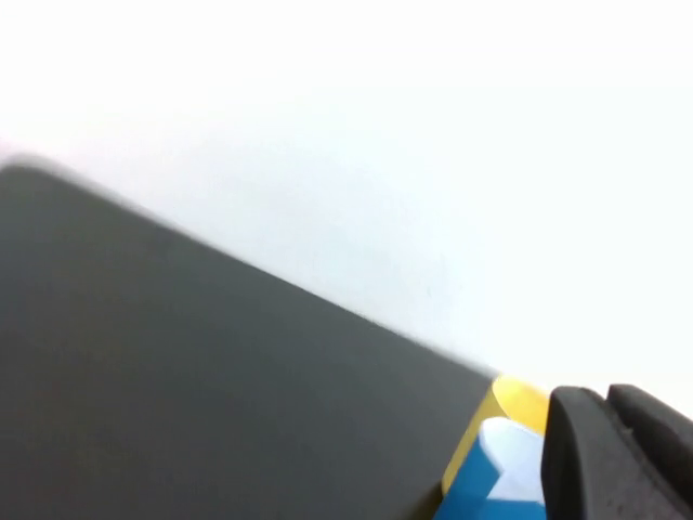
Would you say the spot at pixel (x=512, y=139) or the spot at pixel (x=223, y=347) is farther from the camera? the spot at pixel (x=512, y=139)
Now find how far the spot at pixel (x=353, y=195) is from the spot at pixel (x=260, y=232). 3.7 inches
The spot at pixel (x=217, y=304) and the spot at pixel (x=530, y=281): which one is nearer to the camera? the spot at pixel (x=217, y=304)
